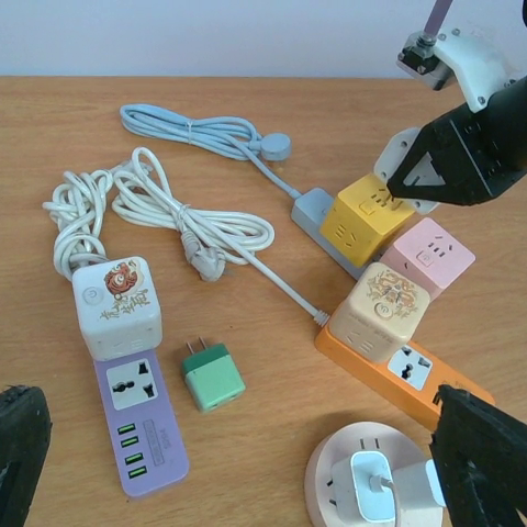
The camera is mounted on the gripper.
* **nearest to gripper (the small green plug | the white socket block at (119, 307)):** white socket block
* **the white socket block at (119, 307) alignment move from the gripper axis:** 3.4 inches left, 3.6 inches down
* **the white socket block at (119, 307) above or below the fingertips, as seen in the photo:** above
